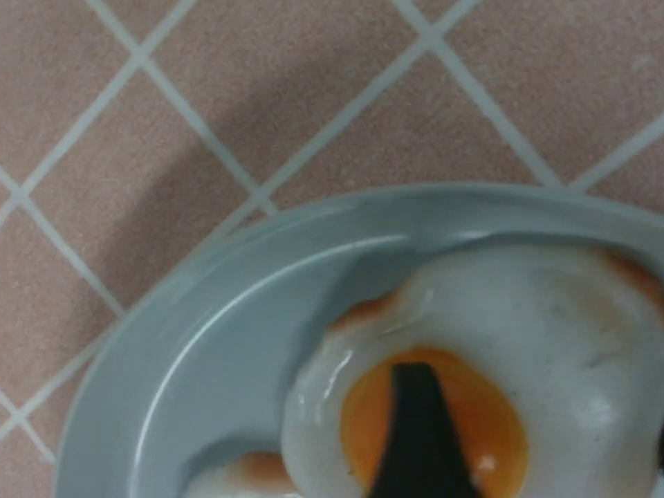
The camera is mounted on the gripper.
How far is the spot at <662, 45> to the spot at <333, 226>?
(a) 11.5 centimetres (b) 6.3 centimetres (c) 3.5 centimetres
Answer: b
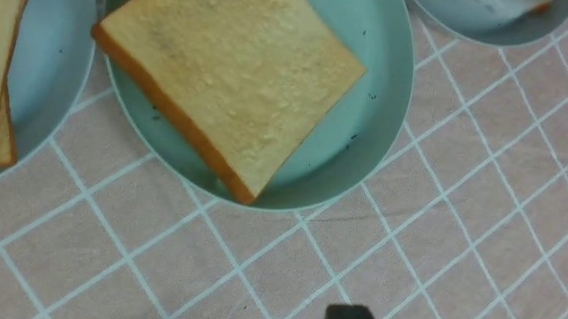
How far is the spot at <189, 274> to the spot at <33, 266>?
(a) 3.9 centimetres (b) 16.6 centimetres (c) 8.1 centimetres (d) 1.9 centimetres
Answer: c
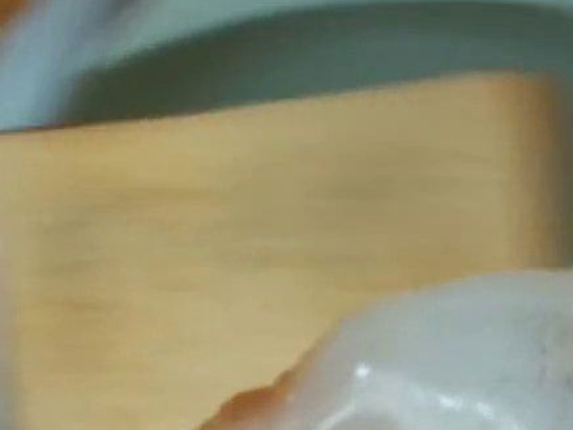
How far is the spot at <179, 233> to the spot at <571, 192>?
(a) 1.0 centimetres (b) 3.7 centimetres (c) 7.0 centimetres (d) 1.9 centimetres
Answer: c
